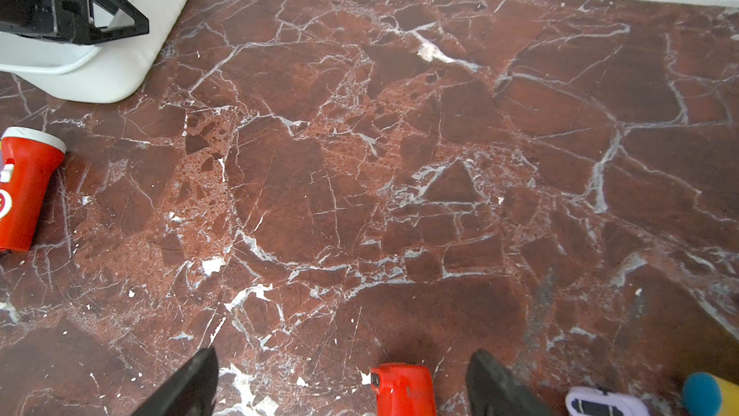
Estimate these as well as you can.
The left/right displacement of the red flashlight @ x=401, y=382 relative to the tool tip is 0.037 meters to the right.
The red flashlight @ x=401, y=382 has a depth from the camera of 0.175 meters.
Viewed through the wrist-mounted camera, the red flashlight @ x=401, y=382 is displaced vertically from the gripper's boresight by 0.085 meters down.
